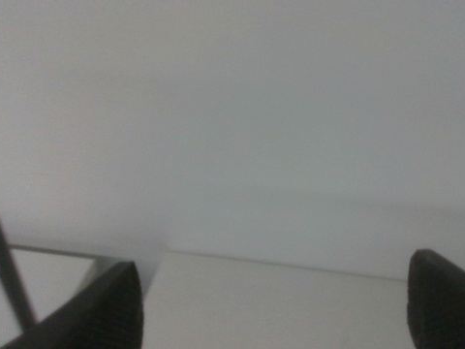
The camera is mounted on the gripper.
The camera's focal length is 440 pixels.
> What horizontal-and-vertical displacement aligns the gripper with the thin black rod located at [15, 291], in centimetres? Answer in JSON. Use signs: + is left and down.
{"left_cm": 24.7, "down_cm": 18.7}
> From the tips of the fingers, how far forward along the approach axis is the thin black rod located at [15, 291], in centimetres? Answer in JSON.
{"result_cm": 26.1}
